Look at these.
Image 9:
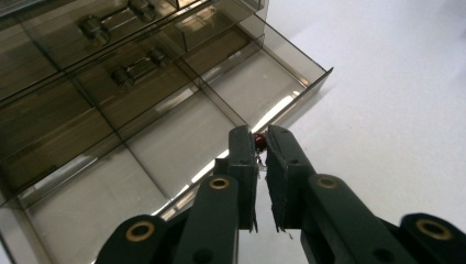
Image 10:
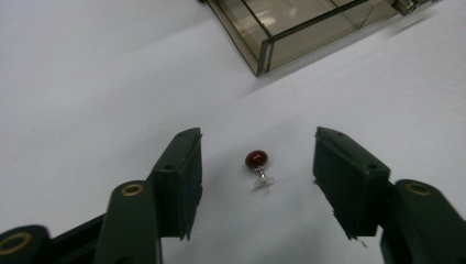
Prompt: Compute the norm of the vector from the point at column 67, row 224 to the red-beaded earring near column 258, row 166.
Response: Approximately 10 centimetres.

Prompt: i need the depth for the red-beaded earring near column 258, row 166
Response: Approximately 12 centimetres.

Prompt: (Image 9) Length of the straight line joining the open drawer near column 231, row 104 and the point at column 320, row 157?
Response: Approximately 8 centimetres.

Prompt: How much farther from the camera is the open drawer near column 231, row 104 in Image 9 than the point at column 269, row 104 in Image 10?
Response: 6 centimetres.

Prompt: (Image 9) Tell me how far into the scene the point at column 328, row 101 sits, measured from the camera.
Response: Approximately 20 centimetres.

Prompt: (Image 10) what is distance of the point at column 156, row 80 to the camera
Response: Approximately 15 centimetres.

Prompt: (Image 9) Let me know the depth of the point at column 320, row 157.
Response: Approximately 18 centimetres.

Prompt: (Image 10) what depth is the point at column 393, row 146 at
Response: Approximately 13 centimetres.

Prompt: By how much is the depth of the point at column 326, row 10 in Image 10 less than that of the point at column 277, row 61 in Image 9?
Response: 5 centimetres.

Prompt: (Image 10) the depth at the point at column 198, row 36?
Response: Approximately 16 centimetres.

